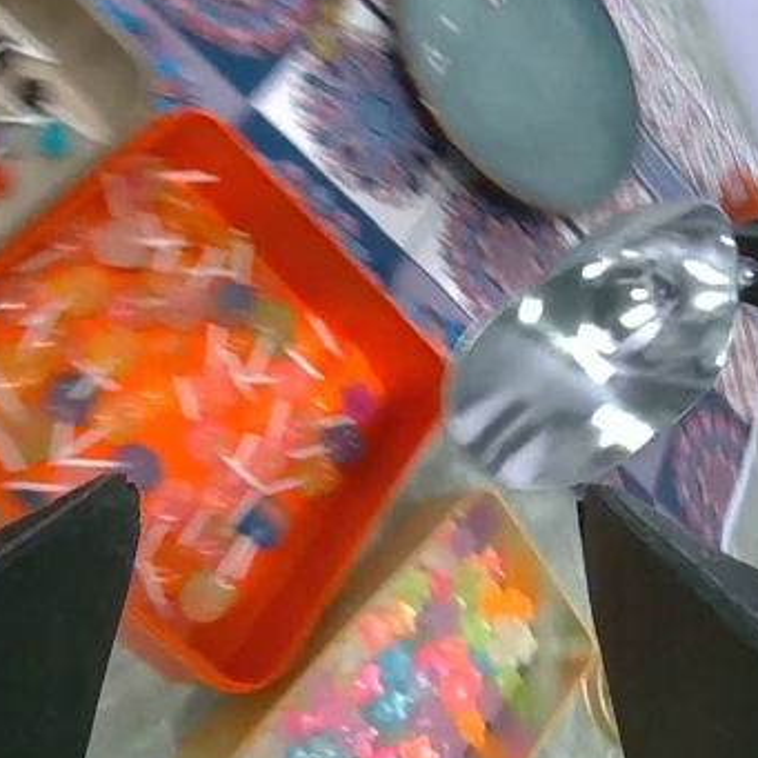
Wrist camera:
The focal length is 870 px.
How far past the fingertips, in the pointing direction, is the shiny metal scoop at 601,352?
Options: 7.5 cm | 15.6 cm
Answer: 7.5 cm
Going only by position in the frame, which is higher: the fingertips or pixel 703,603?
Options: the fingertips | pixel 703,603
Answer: the fingertips
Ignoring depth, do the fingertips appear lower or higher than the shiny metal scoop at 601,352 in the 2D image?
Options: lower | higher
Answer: lower
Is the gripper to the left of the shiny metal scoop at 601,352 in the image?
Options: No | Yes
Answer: Yes
